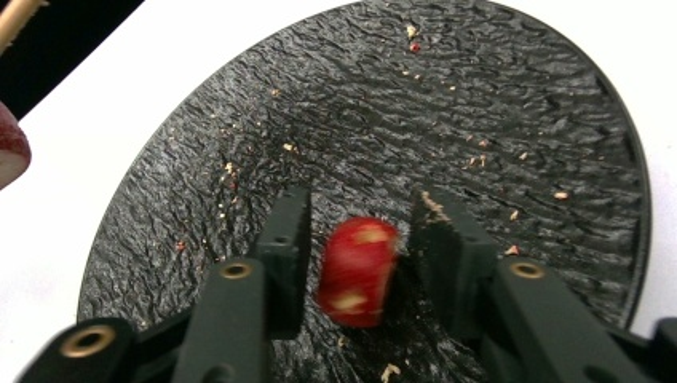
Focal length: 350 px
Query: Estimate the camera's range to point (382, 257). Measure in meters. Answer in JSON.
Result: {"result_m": 0.085}
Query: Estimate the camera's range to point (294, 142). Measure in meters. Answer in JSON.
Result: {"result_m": 0.160}
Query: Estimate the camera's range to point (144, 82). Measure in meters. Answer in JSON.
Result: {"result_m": 0.301}
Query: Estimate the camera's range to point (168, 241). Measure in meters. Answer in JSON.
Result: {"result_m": 0.158}
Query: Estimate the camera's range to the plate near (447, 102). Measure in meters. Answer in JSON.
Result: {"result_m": 0.130}
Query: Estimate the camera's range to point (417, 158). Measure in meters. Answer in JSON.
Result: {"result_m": 0.126}
